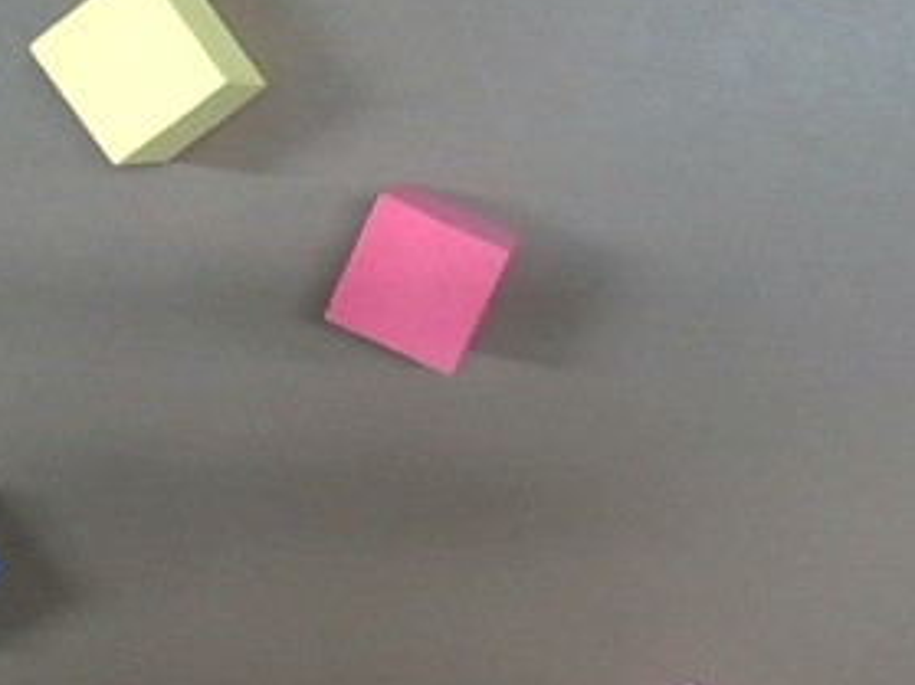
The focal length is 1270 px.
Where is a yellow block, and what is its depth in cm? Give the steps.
Location: (142, 57)
Endpoints: (80, 114), (215, 15)
Size in the image = sqrt((215 - 80)^2 + (114 - 15)^2) = 167 px
Physical size: about 7.1 cm
Depth = focal length * physical size / size in the image = 1270 * 7.1 / 167 = 54.0 cm
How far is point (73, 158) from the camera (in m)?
0.584
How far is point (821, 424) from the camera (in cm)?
58.5
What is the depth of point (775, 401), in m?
0.584
